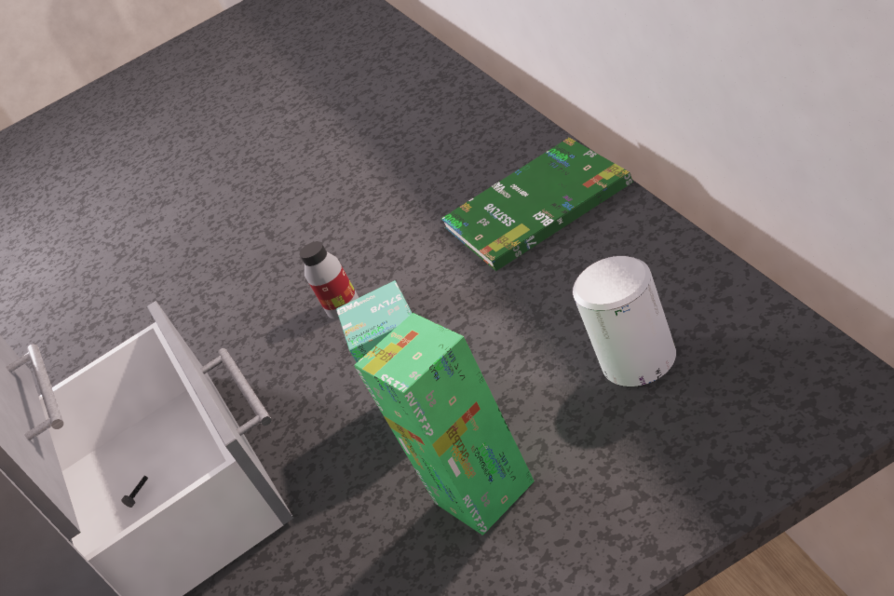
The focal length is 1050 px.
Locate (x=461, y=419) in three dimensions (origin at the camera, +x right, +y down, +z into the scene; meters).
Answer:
(0.012, 0.102, 0.883)

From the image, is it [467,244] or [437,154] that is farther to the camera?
[437,154]

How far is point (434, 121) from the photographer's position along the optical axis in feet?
5.159

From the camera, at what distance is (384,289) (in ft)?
3.446

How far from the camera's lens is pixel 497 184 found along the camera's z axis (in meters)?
1.346

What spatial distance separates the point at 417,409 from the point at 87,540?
1.599 ft

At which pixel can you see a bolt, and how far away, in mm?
(129, 498), 1133 mm

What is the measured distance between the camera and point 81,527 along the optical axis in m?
1.146

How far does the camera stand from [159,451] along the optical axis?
1197 millimetres

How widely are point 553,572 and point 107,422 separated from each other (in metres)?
0.609

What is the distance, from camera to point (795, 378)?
3.107 ft

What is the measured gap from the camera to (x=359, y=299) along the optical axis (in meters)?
1.052

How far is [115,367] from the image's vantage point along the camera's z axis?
121.3 centimetres

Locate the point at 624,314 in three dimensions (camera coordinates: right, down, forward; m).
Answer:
(0.160, 0.015, 0.949)

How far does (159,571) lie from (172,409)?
0.292m

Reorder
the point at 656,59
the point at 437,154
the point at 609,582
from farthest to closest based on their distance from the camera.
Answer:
the point at 437,154, the point at 656,59, the point at 609,582

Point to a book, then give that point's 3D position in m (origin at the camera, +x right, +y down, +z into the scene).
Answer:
(535, 202), at (0.109, -0.117, 1.284)

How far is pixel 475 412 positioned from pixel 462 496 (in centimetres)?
7.9

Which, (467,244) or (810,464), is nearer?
(810,464)
